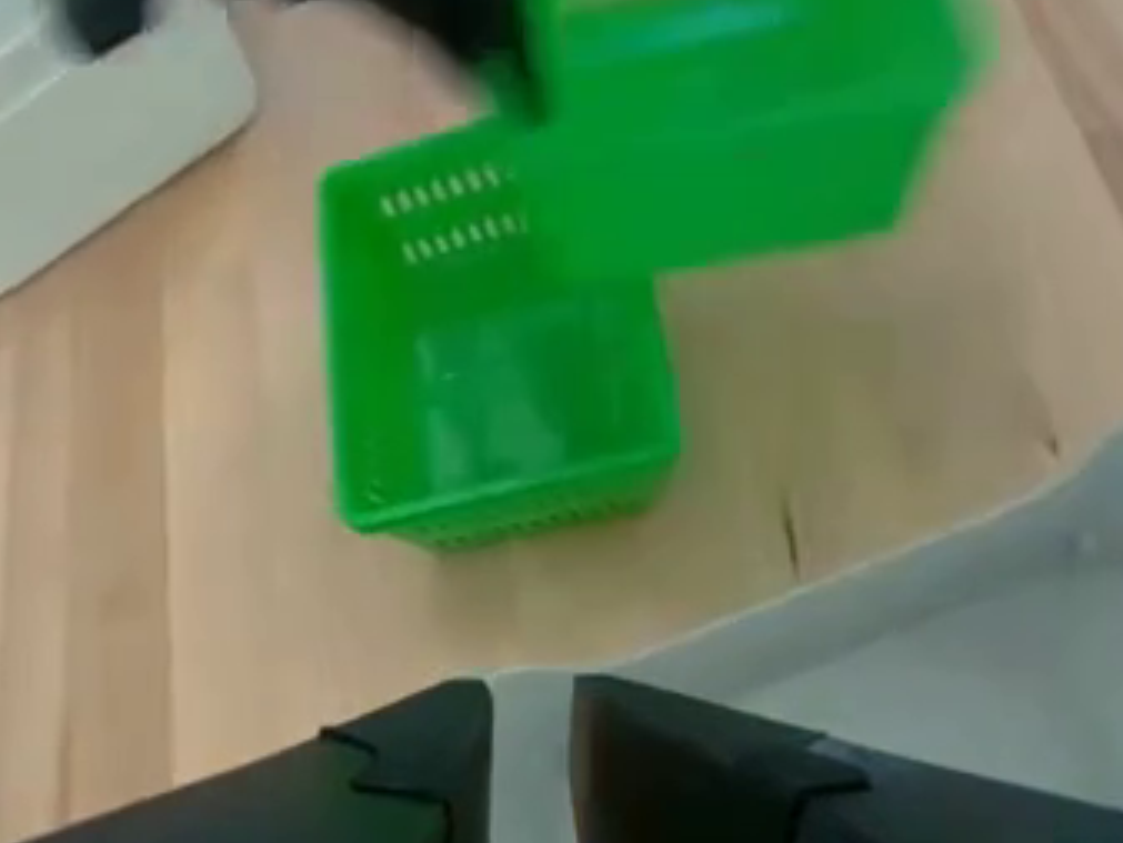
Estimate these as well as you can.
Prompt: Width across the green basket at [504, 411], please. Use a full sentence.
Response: The real width of the green basket at [504, 411] is roughly 4.5 in.

